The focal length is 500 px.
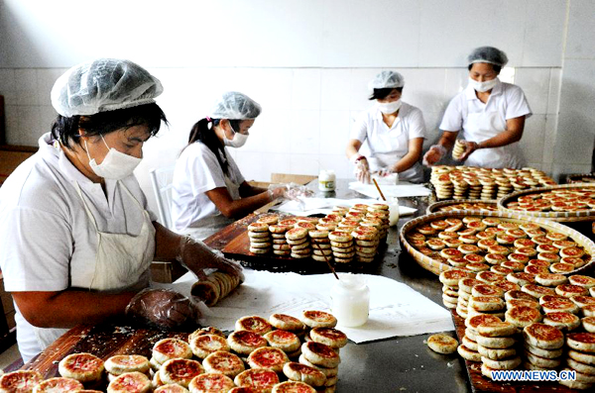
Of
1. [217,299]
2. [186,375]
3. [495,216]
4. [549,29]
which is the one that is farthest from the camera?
[549,29]

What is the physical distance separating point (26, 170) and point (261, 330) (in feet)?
3.81

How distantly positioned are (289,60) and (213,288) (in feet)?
13.5

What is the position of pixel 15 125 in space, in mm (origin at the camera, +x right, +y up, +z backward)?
(-3713, 940, -6590)

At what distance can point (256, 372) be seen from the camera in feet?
4.41

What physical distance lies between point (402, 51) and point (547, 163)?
1.92m

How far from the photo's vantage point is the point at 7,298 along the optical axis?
3.78m

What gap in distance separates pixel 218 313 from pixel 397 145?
3.61m

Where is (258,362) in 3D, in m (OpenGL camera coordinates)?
(-0.11, -0.46, -1.39)

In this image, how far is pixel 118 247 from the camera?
7.10 feet

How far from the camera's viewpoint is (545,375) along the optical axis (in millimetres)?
1379

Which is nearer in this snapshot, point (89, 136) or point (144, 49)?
point (89, 136)

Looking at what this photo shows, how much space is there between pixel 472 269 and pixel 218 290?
1.05 metres

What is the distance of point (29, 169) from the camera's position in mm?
1981

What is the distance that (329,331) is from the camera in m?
1.57

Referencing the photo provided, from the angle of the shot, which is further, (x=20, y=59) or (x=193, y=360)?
(x=20, y=59)

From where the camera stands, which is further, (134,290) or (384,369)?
(134,290)

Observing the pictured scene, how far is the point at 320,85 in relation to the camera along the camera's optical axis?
5605 mm

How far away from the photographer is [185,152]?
3783 millimetres

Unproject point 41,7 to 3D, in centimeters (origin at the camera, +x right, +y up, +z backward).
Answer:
(-320, 236, -625)

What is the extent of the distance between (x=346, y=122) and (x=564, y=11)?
2.40 metres

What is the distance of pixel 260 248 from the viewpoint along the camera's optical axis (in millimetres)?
2488

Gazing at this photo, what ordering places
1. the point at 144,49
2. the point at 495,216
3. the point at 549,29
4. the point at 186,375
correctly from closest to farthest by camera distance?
the point at 186,375, the point at 495,216, the point at 549,29, the point at 144,49
